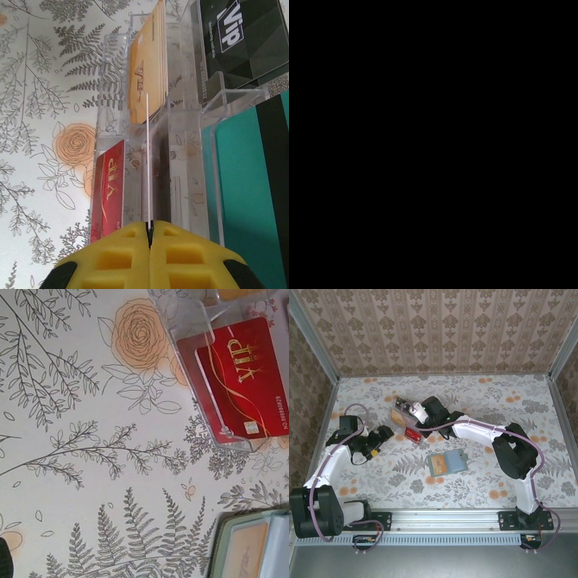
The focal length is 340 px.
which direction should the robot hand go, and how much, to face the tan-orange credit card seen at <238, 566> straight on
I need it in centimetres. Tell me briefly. Go 6.0 cm to the right and 16.4 cm down.
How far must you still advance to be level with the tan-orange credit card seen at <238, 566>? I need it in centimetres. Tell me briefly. 14.2 cm ahead.
